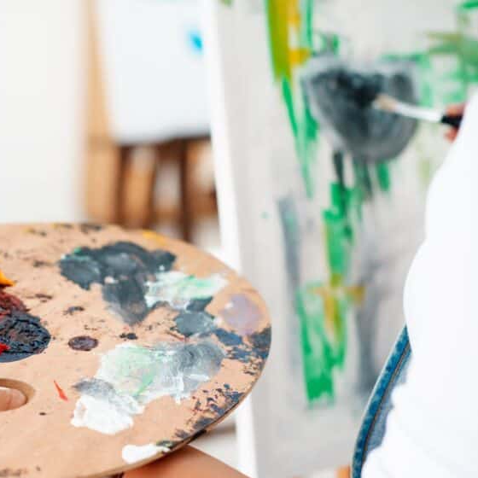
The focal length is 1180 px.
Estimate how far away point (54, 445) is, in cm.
73.2
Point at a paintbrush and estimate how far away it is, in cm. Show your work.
Pixel: (415, 111)
Edge pixels: (372, 102), (461, 122)
Apparent size = √((461 - 372)² + (122 - 102)²) = 91 px
Real size ≈ 8.2 cm
Depth = focal length × real size / apparent size = 1180 × 8.2 / 91 = 106.3 cm
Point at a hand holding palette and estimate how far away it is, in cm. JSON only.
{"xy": [24, 333], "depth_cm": 83.8}
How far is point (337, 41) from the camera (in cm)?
106.0
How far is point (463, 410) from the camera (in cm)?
62.8
